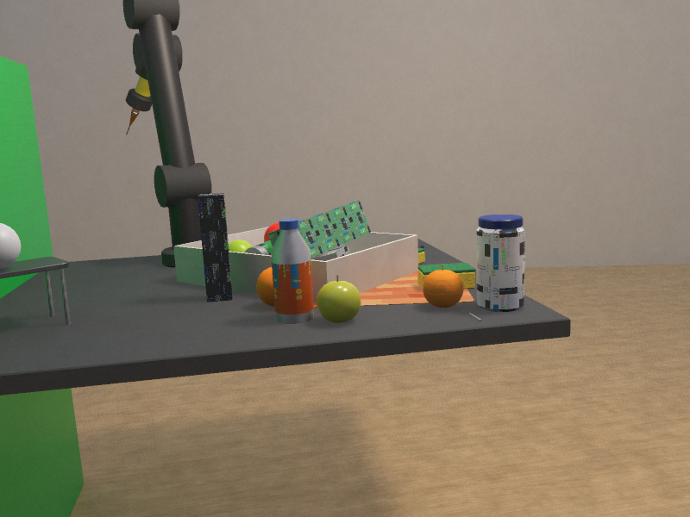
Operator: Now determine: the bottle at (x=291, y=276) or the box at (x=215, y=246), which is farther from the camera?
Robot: the box
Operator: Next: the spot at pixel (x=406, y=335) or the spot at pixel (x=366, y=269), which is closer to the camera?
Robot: the spot at pixel (x=406, y=335)
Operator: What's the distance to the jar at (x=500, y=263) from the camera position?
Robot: 38.4 inches
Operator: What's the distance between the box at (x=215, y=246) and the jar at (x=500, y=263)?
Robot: 19.4 inches
